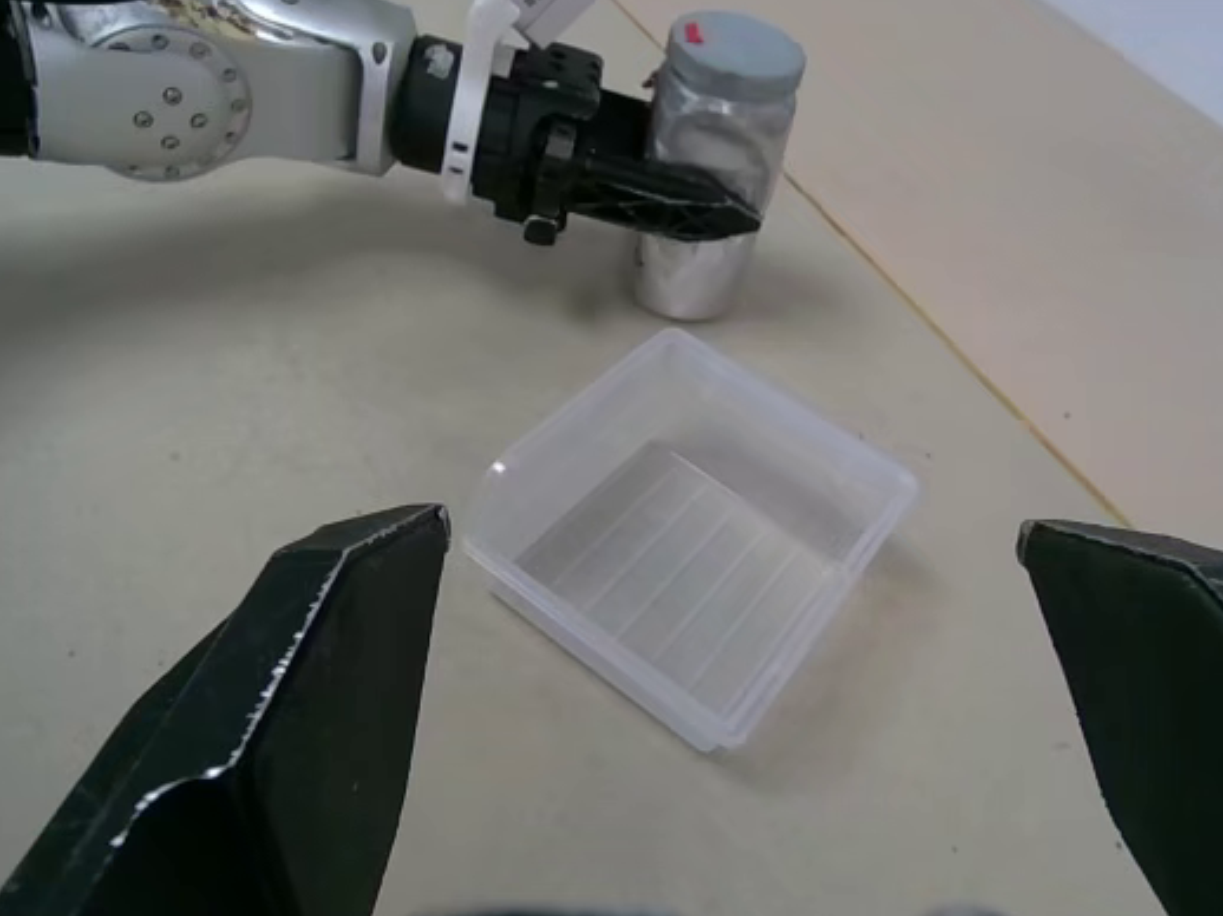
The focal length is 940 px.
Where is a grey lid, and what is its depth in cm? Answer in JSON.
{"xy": [726, 55], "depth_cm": 32.0}
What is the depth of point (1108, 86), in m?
0.67
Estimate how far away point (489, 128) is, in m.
0.32
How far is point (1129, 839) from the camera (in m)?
0.08
